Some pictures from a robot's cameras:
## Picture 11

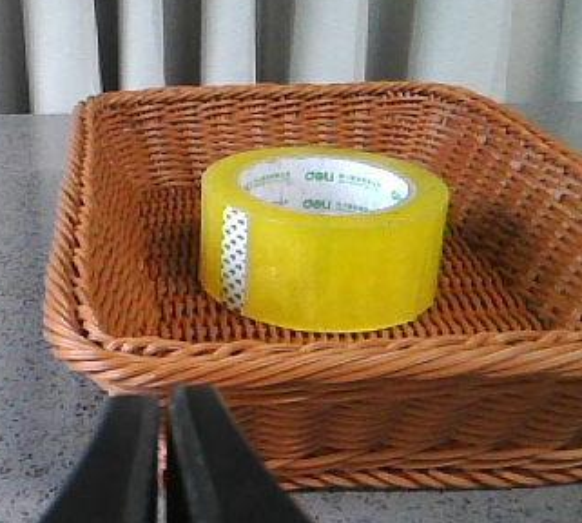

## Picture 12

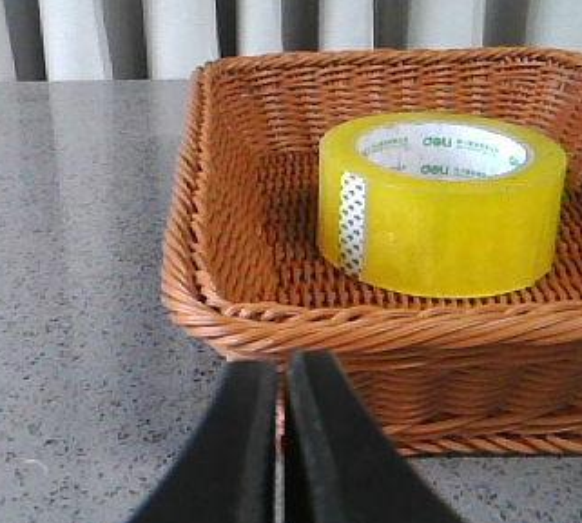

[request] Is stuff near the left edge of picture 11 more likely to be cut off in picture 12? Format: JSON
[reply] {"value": "no"}
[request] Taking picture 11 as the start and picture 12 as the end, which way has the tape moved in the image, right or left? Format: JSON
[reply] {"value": "right"}
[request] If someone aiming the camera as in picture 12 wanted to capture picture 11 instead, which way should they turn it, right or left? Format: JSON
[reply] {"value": "right"}
